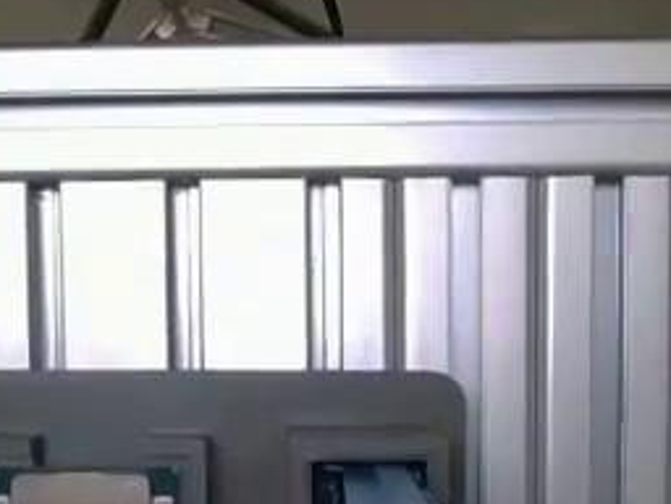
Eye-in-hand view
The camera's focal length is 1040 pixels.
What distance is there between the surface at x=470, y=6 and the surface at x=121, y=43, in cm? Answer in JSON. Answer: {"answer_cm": 84.7}
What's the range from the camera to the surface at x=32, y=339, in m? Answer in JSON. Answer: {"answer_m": 0.288}
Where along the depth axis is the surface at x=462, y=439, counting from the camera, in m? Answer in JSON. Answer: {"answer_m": 0.283}
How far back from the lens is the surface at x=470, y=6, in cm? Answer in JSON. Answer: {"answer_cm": 110.3}
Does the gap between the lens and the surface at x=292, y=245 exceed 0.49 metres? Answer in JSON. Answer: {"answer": false}
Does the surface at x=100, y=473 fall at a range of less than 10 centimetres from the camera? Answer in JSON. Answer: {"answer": false}
